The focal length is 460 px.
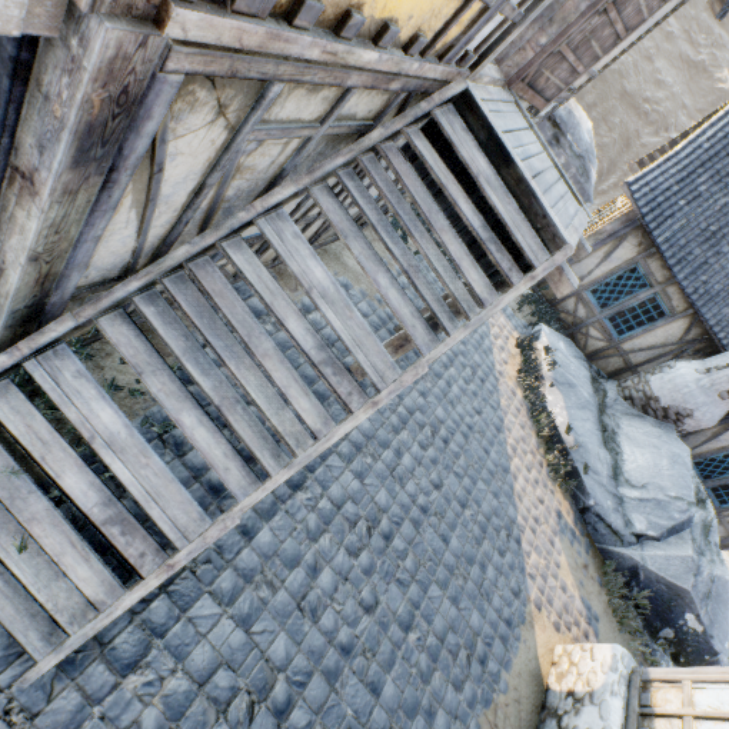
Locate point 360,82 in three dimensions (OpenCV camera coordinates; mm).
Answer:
(-15, -1749, 2878)

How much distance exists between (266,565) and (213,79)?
378 centimetres

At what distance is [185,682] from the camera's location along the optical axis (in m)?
3.41

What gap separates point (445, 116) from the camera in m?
3.91

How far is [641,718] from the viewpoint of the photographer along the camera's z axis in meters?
5.13

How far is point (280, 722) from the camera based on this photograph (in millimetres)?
3715

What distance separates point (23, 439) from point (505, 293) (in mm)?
3656

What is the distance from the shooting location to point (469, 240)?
179 inches

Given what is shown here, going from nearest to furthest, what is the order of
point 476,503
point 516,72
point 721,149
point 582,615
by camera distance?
point 516,72
point 476,503
point 582,615
point 721,149

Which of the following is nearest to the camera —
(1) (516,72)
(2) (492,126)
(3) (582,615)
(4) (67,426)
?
(4) (67,426)

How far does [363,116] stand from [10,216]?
2426 mm

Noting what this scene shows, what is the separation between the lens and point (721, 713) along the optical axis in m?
4.65

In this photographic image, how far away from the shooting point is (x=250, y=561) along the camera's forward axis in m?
4.12

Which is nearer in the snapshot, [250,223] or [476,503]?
[250,223]

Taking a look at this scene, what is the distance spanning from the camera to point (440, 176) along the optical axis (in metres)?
3.86

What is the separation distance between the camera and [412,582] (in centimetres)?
525

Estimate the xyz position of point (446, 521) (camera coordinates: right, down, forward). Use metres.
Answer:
(1.12, 2.12, 6.09)

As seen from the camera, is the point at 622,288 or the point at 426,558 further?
the point at 622,288

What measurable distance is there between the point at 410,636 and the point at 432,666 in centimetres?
42

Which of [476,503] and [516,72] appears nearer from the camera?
[516,72]

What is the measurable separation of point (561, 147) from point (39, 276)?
42.3 ft

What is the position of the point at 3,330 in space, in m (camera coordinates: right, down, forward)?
(-2.16, -0.20, 2.84)

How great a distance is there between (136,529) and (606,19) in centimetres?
656
